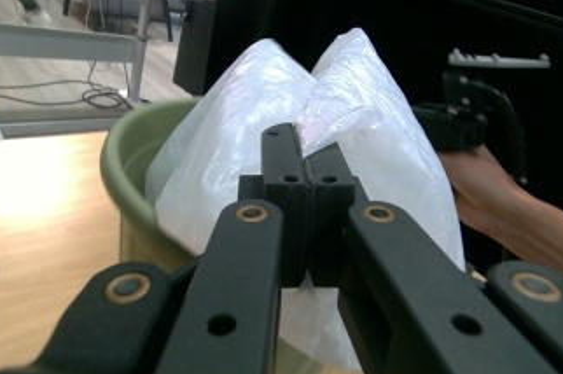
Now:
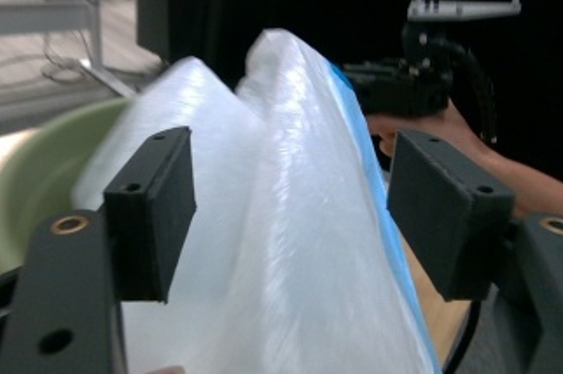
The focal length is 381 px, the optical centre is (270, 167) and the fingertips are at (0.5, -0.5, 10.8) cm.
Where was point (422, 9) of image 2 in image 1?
[461, 57]
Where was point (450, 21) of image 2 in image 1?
[488, 68]
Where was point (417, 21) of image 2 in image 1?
[458, 65]
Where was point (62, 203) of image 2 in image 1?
[138, 180]
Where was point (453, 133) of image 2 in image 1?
[486, 169]
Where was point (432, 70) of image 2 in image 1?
[469, 111]
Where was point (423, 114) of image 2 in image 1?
[460, 149]
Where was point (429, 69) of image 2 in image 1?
[467, 108]
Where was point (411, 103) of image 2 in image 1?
[449, 138]
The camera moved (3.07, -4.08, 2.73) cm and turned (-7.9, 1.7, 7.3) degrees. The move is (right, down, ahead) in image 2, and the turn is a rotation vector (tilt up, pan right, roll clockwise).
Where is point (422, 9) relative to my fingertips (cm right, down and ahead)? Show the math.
In image 1: (461, 57)
Lens distortion: small
Without the rotation = (461, 57) rotated by (7.9, -1.7, -7.3) degrees = (438, -25)
Disparity in y = -25 - 9 = -34 px
Pixels from centre = -25 - 167 = -192 px
Depth = (focal length * move down - pixels from centre * move ahead) / disparity = (381 * (-4.08) - (-192) * 2.73) / (-34) = (-1554.48 - (-524.16)) / (-34) = -1030.32 / (-34) = 30.3 cm
Right of the camera = (x - centre x) * depth / focal length = (422 - 270) * 30.3 / 381 = 12.1 cm
Down from the camera = (y - centre y) * depth / focal length = (9 - 167) * 30.3 / 381 = -12.6 cm
Offset = (right, down, depth) - fingertips = (12.1, -12.6, 30.3) - (0.5, -0.5, 10.8) = (11.6, -12.1, 19.5) cm
Would the fingertips close on that exact spot? no
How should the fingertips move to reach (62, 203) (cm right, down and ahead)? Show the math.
In image 1: (138, 180)
Lens distortion: small
Without the rotation = (138, 180) rotated by (7.9, -1.7, -7.3) degrees = (124, 145)
Disparity in x = 124 - 62 = 62 px
Pixels from centre = 124 - 270 = -146 px
Depth = (focal length * move right - pixels from centre * move ahead) / disparity = (381 * 3.07 - (-146) * 2.73) / 62 = (1169.67 - (-398.58)) / 62 = 1568.25 / 62 = 25.3 cm
Right of the camera ≈ -14.0 cm
Down from the camera ≈ 2.4 cm
Offset = (right, down, depth) - fingertips = (-14.0, 2.4, 25.3) - (0.5, -0.5, 10.8) = (-14.5, 2.9, 14.5) cm
Would the fingertips close on that exact spot? no
